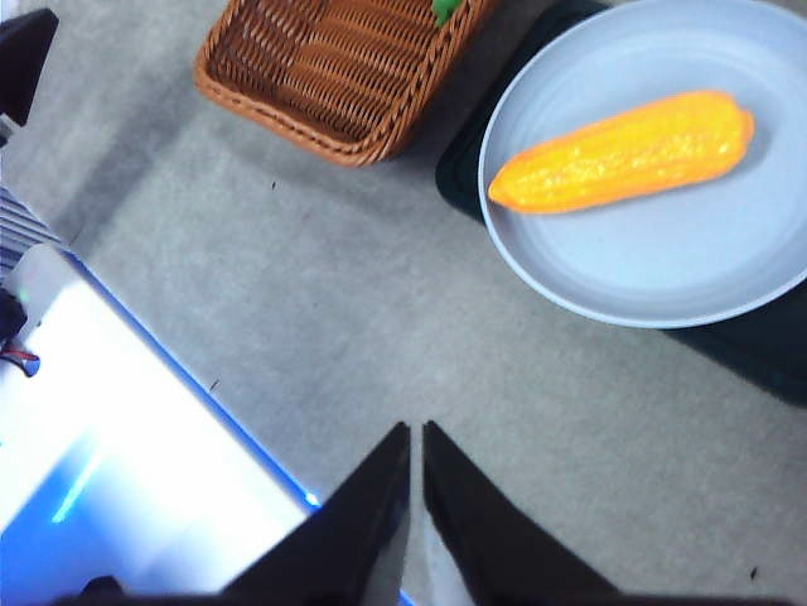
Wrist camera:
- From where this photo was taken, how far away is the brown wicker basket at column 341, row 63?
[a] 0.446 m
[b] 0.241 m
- a
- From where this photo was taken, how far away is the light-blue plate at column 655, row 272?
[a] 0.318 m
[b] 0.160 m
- a
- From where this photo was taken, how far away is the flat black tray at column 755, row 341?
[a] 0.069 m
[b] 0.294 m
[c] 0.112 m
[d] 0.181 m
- b
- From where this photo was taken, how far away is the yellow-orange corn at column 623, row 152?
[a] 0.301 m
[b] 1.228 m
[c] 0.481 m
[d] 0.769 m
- a
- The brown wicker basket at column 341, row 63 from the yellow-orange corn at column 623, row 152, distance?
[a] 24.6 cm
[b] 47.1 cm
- a
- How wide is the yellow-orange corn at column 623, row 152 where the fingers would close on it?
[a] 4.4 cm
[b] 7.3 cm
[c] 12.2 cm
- a
